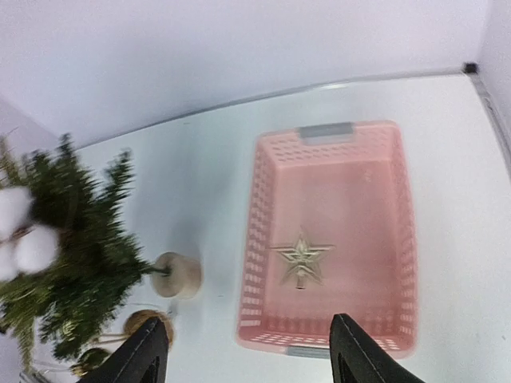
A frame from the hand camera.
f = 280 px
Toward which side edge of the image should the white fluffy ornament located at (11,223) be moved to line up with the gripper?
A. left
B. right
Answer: B.
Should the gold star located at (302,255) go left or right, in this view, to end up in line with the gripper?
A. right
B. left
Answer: B.
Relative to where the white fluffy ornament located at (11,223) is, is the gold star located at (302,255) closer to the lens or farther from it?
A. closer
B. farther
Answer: B.
